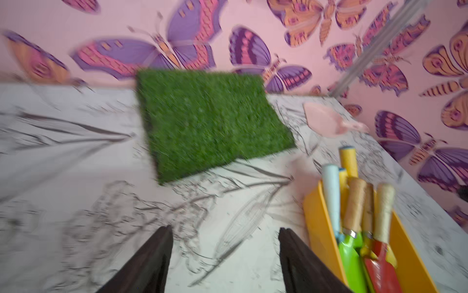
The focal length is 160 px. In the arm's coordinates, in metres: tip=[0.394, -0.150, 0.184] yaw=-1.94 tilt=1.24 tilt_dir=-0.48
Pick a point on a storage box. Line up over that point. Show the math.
Storage box: at (314, 218)
Where the gripper would land: (189, 275)
Offset right in the image ≈ 0.193 m
Offset up in the image ≈ 0.074 m
Image right, in the arm's axes = (cos(yaw), sin(yaw)) = (cos(-1.94), sin(-1.94)) = (-0.361, -0.933)
Image up, in the arm's axes = (-sin(yaw), cos(yaw)) = (0.933, -0.361)
Move = offset right * image right + offset up * image up = 0.193 * (-0.361, -0.933) + 0.074 * (0.933, -0.361) = (-0.001, -0.207) m
Target = tip + move = (0.394, -0.150) + (-0.001, -0.207) = (0.393, -0.357) m
Distance to move = sqrt((-0.001)^2 + (-0.207)^2) = 0.207 m
Lined up before moving (within 0.02 m)? 0.207 >= 0.02, so no
